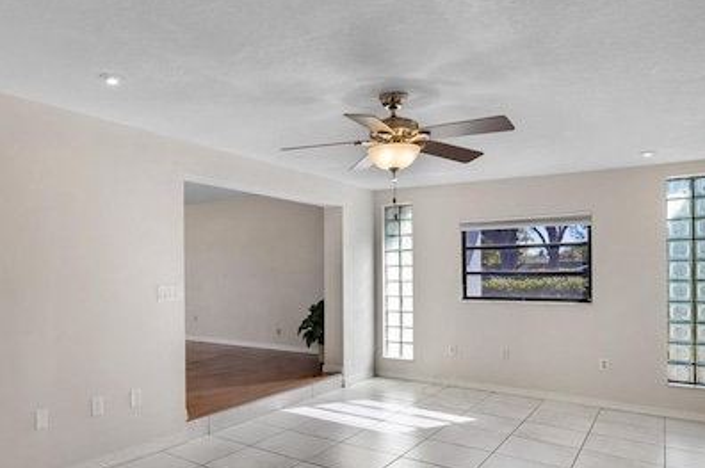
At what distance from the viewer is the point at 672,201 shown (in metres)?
5.76

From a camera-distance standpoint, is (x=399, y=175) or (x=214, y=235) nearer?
(x=399, y=175)

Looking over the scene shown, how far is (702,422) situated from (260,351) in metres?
5.43

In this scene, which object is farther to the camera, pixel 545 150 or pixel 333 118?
pixel 545 150

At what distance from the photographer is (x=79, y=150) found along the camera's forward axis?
135 inches

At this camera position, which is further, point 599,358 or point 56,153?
point 599,358

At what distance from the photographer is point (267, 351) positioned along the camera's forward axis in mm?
8071

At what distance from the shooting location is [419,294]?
684cm

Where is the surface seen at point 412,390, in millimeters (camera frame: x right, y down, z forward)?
(678, 1881, 6254)

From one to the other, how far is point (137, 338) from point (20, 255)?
1095 millimetres

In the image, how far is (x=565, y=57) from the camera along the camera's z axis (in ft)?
9.79

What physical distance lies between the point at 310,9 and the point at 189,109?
1500 millimetres

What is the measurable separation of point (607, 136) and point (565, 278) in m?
2.01

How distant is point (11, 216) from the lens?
9.83 feet

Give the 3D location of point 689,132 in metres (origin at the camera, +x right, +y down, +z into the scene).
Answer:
(2.55, -0.75, 4.60)

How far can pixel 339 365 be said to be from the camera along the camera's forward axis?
6.44 m

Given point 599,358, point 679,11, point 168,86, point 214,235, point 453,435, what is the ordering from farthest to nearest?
point 214,235 → point 599,358 → point 453,435 → point 168,86 → point 679,11

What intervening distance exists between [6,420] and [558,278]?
5528mm

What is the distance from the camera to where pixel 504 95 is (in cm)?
351

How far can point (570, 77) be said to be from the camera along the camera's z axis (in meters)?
3.27

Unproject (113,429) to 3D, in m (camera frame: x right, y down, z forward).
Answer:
(-1.76, 1.44, 3.49)

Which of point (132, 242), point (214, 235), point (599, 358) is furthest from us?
point (214, 235)

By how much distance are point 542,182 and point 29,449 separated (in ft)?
18.5
